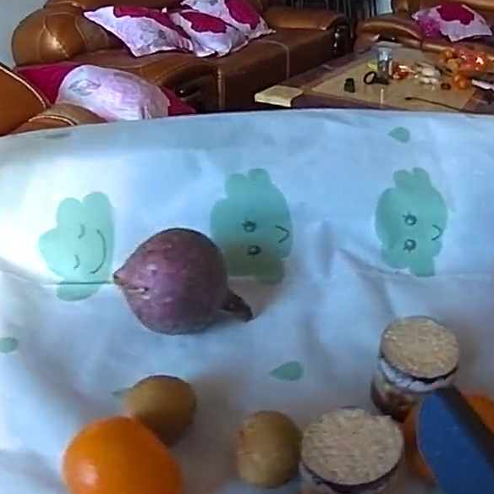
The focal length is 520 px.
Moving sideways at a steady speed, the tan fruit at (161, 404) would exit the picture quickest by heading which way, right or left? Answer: Left
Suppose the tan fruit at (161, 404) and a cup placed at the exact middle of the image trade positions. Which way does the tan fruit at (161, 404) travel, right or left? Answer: Right
